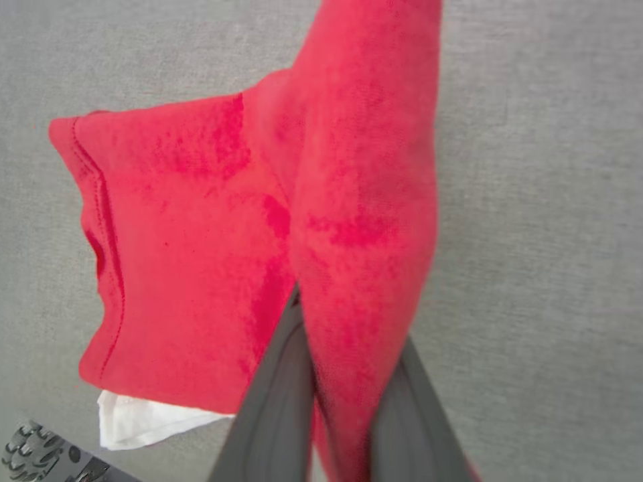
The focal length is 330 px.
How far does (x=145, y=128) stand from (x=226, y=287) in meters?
0.093

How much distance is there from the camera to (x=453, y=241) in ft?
0.496

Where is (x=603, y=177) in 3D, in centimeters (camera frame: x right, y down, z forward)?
(12.4, -2.8, 13.6)

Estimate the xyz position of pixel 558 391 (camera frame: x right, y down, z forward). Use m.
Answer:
(0.104, 0.066, 0.136)

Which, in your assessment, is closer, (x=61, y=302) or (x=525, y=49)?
(x=525, y=49)

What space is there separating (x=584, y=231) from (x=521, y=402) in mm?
81

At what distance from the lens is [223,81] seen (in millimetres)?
198

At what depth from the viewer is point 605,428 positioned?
0.430ft

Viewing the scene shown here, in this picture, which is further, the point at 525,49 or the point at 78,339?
the point at 78,339

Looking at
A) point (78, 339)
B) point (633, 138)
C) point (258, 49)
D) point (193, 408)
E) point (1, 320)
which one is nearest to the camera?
point (633, 138)

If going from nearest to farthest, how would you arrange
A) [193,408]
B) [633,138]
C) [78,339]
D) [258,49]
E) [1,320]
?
[633,138] < [193,408] < [258,49] < [78,339] < [1,320]

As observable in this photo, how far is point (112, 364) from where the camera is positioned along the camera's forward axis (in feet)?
0.613

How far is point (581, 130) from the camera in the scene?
140mm

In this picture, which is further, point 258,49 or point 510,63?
point 258,49

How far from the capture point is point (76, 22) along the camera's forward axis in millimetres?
252

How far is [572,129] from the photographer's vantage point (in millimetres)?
141

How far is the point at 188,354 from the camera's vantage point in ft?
0.563

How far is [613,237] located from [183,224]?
20.3 centimetres

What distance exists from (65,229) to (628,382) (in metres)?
0.327

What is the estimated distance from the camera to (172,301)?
0.178 metres

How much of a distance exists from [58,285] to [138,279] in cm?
8.8

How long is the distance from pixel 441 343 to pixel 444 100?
118 mm

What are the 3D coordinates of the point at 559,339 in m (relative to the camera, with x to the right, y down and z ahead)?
(0.104, 0.043, 0.137)
